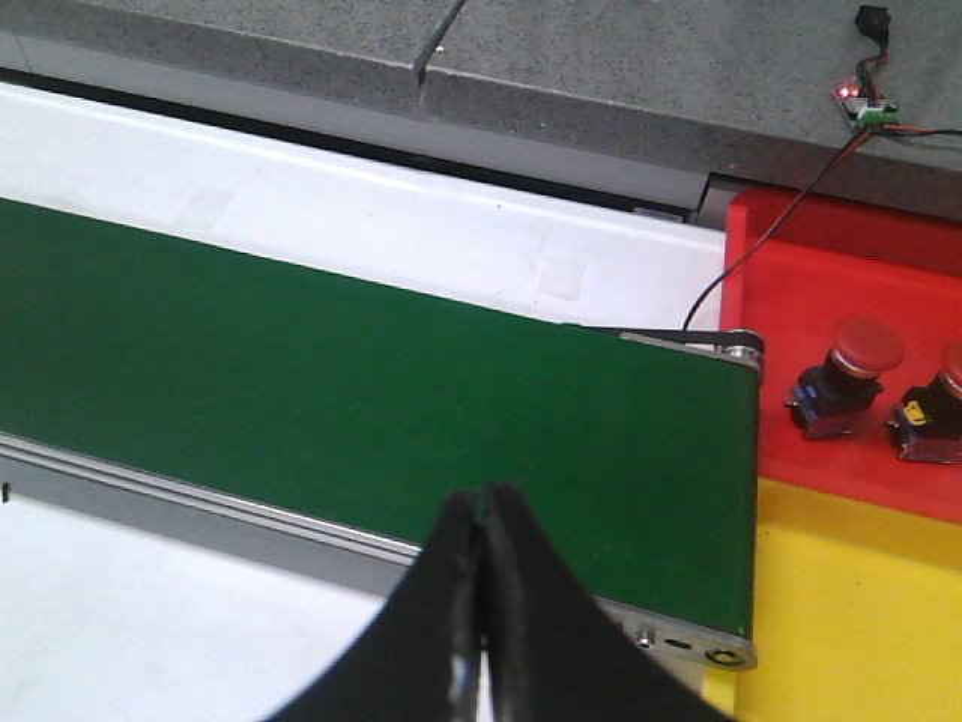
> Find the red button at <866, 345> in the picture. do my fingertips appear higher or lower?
lower
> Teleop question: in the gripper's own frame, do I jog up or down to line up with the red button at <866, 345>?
down
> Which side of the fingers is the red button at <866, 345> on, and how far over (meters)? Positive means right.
0.209
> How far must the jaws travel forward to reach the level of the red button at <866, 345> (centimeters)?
27.4
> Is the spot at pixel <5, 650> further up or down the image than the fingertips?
down
